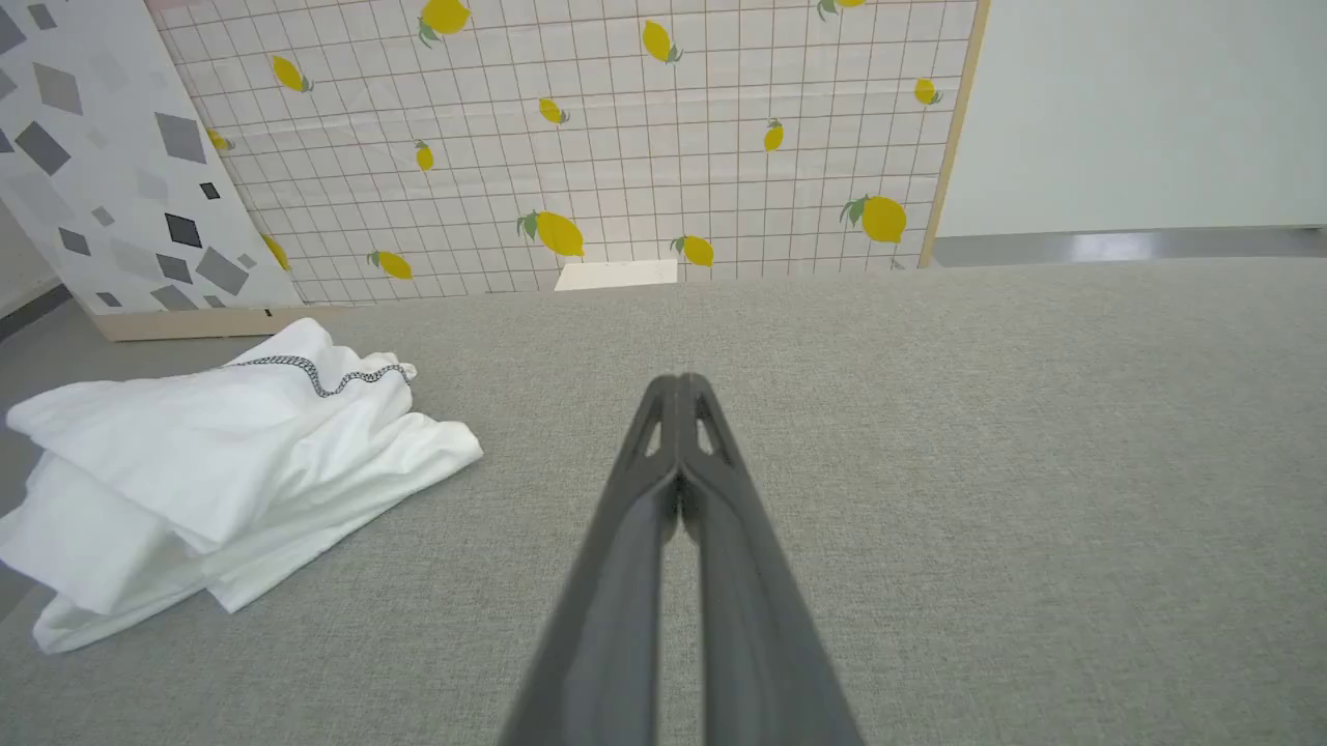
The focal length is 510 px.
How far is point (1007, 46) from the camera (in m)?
0.869
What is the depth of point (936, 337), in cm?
34.6
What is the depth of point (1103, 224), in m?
1.058
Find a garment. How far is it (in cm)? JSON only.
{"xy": [219, 478], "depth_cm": 19.4}
